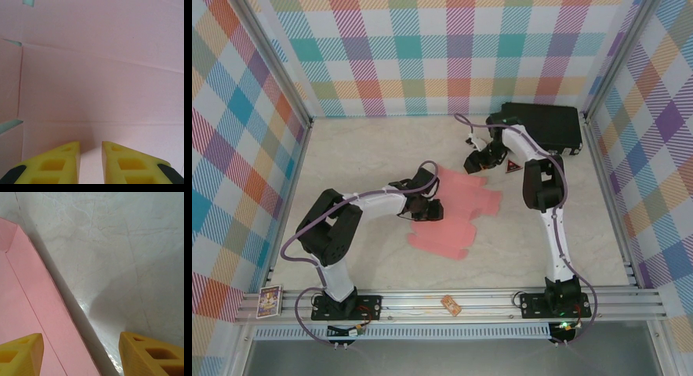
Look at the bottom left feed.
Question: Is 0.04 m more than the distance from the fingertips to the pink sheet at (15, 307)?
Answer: no

